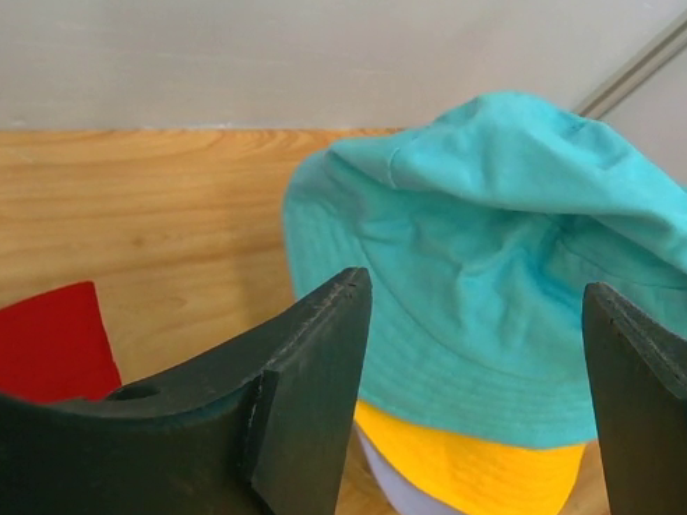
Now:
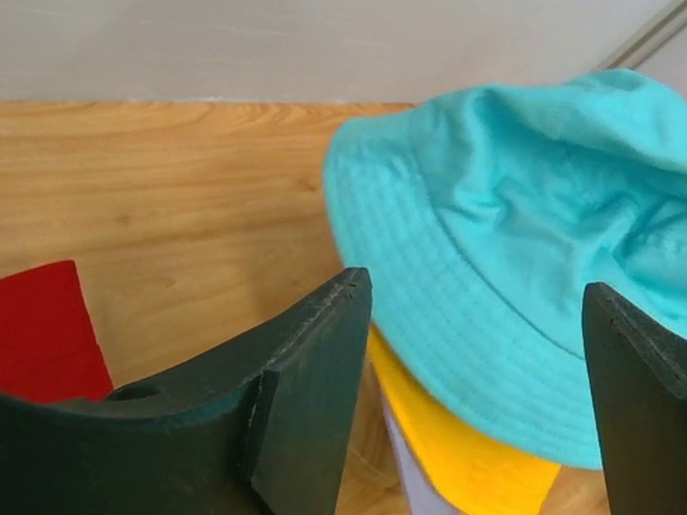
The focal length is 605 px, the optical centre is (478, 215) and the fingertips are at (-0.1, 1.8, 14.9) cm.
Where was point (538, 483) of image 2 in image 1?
[526, 484]
